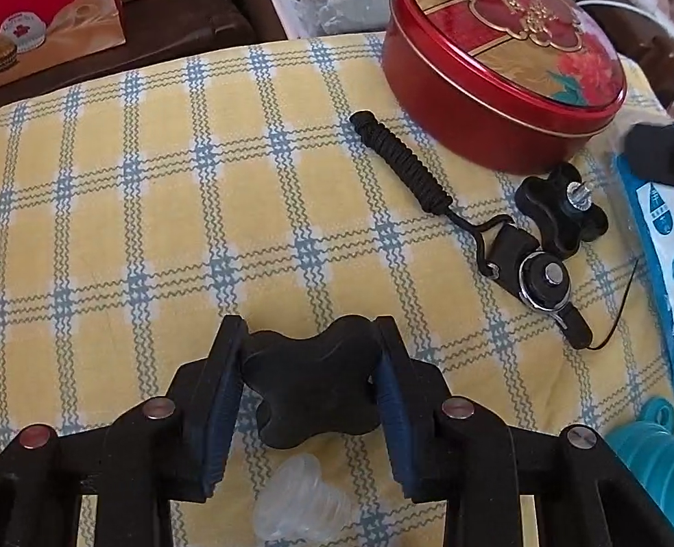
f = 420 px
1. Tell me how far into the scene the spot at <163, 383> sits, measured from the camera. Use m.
Around 0.123 m
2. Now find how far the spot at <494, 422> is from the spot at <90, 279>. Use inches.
Around 5.2 in
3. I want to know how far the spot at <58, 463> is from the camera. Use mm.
Around 64 mm
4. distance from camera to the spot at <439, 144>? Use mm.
Around 170 mm
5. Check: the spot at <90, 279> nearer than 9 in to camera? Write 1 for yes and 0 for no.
1
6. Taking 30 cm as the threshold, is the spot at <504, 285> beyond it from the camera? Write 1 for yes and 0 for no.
0
